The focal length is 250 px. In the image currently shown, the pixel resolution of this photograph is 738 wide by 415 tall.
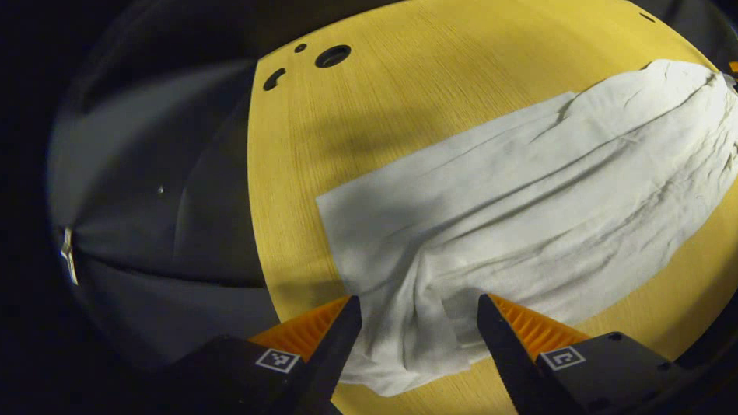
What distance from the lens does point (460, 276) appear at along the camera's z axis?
0.16 m

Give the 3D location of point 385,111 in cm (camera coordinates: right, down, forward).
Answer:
(1.4, -11.2, 23.9)

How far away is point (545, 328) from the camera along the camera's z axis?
8.2 centimetres

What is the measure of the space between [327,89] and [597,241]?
13.52 inches

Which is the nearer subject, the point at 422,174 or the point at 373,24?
the point at 422,174

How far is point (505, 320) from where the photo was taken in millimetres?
99

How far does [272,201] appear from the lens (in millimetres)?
253

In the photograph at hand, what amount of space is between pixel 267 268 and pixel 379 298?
0.400 ft

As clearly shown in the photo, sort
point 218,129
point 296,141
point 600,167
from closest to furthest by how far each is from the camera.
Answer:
1. point 600,167
2. point 296,141
3. point 218,129

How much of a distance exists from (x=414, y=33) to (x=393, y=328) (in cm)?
40.6

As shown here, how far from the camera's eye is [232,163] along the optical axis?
441mm

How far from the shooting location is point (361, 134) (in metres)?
0.24

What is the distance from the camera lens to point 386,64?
10.39 inches

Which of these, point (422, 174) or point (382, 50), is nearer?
point (422, 174)

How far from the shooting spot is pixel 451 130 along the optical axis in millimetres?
208

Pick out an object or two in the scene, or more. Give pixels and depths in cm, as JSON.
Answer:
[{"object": "yellow wood-grain table", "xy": [418, 70], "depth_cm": 24.4}, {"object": "white wrinkled cloth trousers", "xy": [543, 194], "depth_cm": 15.9}]

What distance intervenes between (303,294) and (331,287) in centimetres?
3.1

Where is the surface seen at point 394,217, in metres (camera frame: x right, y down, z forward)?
(0.020, 0.009, 0.198)
